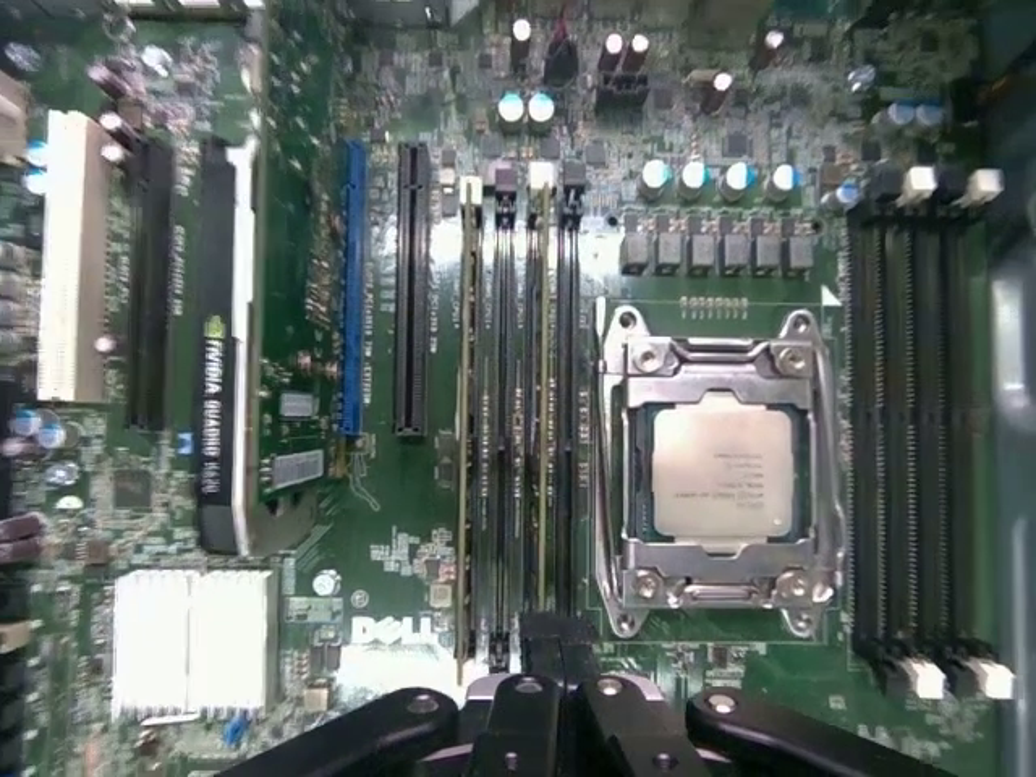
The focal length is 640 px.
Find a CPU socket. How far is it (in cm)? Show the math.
Pixel: (717, 510)
Edges: (718, 607), (720, 338)
Size in pixels = sqrt((720 - 718)^2 + (607 - 338)^2) = 269 px
True size: about 8.3 cm
Depth = focal length * true size / size in pixels = 640 * 8.3 / 269 = 19.7 cm
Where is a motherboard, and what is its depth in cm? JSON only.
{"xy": [429, 322], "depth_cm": 20.2}
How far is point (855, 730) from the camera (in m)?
0.200
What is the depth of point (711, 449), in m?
0.196
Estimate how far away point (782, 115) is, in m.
0.208
